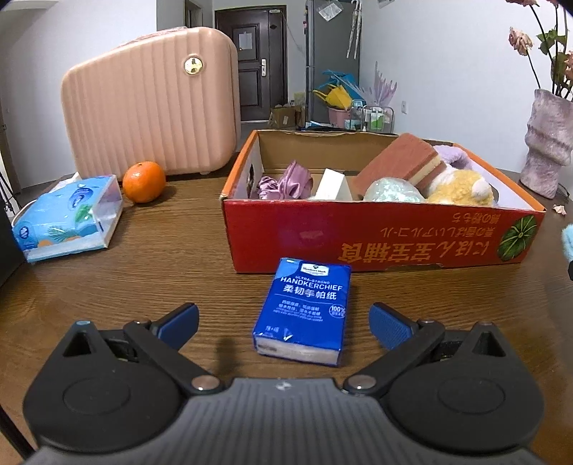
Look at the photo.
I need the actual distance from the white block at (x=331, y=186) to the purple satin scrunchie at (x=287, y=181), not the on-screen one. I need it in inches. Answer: About 2.1in.
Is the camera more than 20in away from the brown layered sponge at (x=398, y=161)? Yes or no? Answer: No.
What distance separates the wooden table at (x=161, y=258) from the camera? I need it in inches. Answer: About 9.6in.
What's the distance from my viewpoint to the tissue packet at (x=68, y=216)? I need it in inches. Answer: About 8.7in.
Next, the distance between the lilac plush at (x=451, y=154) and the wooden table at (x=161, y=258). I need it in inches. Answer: About 14.8in.
